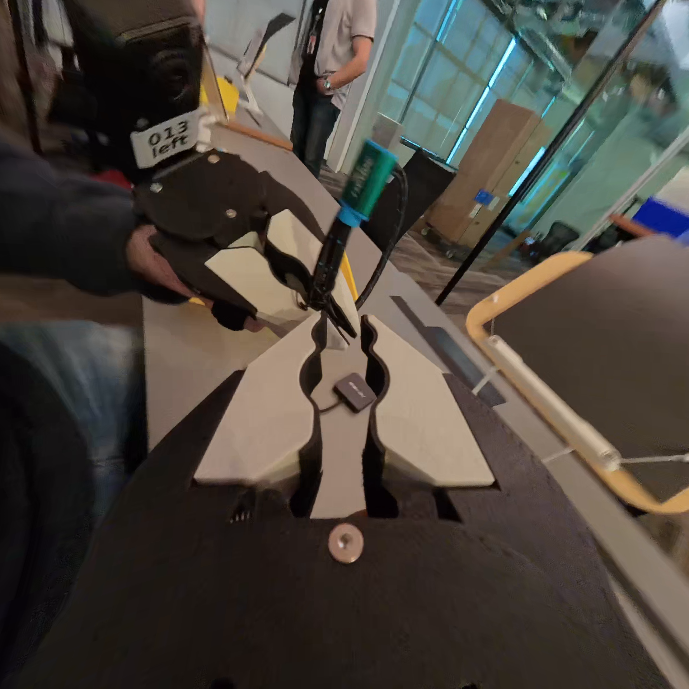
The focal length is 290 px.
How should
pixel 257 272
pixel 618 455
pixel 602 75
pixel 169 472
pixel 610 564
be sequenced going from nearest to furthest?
pixel 169 472 < pixel 257 272 < pixel 618 455 < pixel 610 564 < pixel 602 75

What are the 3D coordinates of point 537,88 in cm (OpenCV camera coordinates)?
(328.9, -435.2, 492.0)

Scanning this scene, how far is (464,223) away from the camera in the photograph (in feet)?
11.932

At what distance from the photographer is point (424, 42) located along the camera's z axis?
4.434 m

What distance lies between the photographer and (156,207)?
0.163m

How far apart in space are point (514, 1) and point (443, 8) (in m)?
0.982

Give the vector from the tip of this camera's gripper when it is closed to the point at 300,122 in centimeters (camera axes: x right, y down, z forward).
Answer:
(-35.7, -178.1, 219.0)

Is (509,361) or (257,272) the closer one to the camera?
(257,272)

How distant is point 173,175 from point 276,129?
6.788 ft

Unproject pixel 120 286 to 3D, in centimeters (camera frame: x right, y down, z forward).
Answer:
(-19.2, -5.0, 24.8)

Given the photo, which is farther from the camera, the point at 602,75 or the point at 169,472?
the point at 602,75

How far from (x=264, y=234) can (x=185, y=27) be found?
97 mm

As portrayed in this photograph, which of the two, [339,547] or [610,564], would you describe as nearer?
[339,547]

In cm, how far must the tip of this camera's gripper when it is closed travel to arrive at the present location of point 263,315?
4.6

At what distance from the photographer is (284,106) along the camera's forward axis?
13.994ft

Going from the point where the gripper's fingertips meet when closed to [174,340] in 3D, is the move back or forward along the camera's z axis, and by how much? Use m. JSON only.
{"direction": "forward", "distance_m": 0.276}

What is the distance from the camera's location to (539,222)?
4825 mm

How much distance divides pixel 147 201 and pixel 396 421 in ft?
0.597

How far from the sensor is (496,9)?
428.5 cm

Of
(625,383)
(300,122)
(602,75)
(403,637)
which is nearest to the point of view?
(403,637)

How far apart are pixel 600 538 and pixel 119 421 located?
0.747m

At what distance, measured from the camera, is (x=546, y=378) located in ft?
1.319

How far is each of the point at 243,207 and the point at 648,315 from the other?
54.4cm

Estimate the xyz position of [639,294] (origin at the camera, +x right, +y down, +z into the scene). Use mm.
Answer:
(434, -73, 425)

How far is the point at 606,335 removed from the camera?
40.7cm

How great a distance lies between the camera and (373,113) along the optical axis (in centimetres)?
459.6

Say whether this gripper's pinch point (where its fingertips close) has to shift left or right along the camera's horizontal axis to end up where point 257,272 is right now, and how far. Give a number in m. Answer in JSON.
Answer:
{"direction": "left", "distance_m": 0.051}
